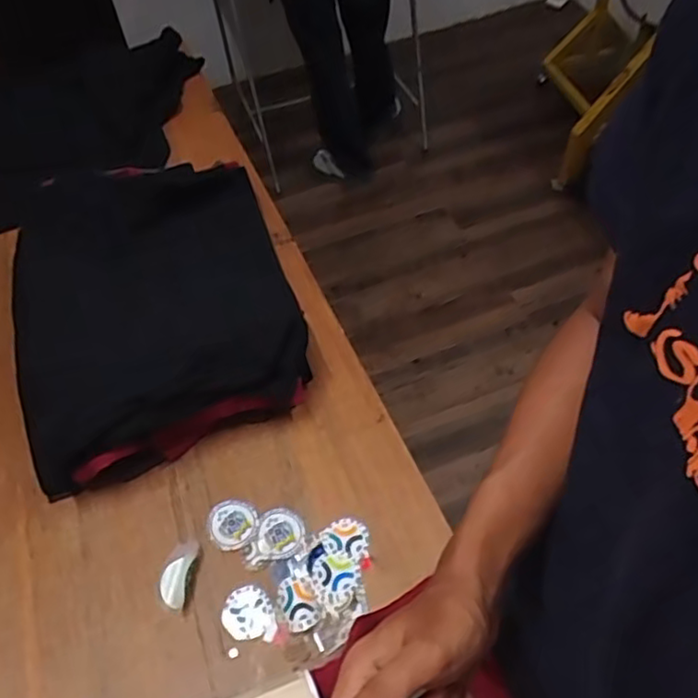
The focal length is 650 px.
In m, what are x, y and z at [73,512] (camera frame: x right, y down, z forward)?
(-0.344, 0.204, 0.808)

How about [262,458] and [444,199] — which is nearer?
[262,458]

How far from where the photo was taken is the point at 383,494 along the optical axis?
806 millimetres

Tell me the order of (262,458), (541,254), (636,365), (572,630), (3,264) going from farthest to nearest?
1. (541,254)
2. (3,264)
3. (262,458)
4. (572,630)
5. (636,365)

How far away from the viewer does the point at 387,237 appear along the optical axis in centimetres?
228.1

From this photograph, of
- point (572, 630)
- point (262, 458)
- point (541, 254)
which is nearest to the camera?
point (572, 630)

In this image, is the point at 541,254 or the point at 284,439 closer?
the point at 284,439

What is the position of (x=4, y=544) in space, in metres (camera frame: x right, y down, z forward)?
(-0.416, 0.236, 0.782)

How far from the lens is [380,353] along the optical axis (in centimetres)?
190.9

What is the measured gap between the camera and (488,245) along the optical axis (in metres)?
2.235

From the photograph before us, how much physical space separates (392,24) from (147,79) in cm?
153.9

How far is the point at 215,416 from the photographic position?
82.4cm

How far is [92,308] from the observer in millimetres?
1017

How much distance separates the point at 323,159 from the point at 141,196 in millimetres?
1574

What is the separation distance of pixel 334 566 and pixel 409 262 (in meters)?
1.550

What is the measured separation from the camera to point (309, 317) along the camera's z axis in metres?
1.001

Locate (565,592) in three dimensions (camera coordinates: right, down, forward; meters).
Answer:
(0.146, 0.163, 0.436)

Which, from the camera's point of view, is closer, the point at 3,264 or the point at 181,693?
the point at 181,693

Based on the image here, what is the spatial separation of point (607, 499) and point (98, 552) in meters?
0.617

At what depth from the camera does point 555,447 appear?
44.7 cm

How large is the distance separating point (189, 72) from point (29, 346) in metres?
0.866

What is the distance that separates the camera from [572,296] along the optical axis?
6.635 feet

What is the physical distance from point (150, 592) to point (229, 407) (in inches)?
9.19
